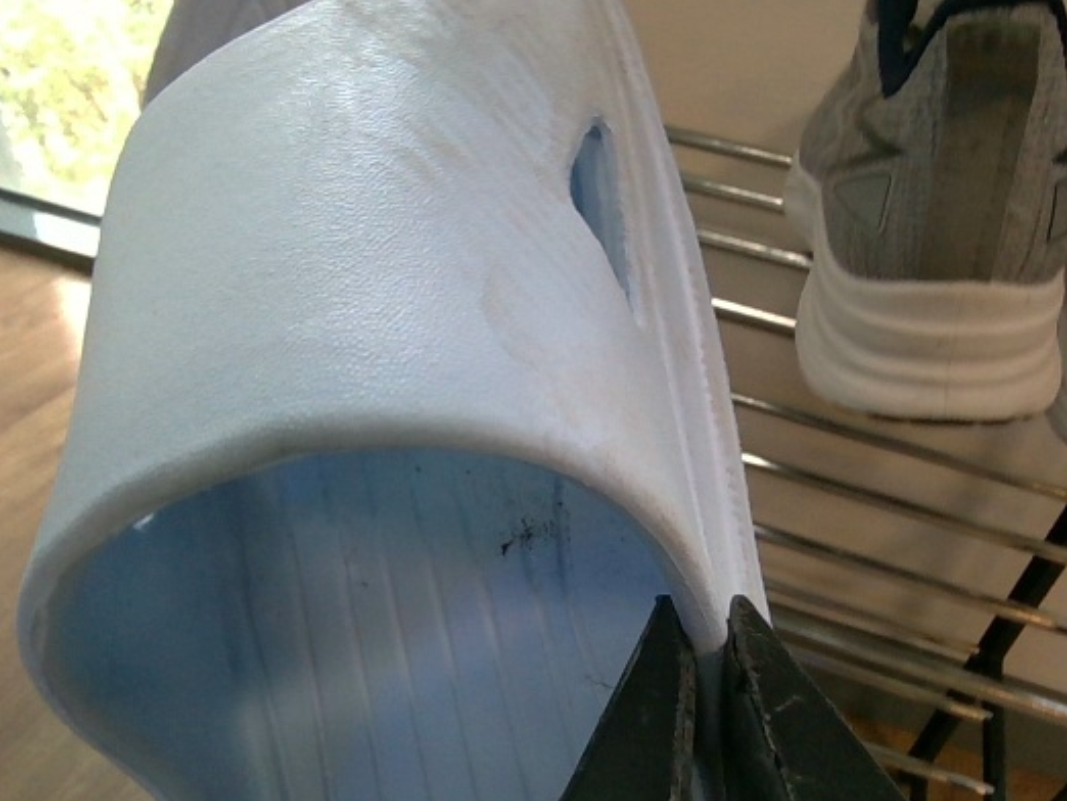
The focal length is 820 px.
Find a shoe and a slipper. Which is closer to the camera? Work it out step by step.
Shoe: at (929, 186), depth ≈ 22.5 cm
Slipper: at (350, 665), depth ≈ 14.8 cm
Compare the depths: 14.8 < 22.5
Closer: slipper
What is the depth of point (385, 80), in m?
0.091
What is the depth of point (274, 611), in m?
0.145
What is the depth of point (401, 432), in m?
0.069
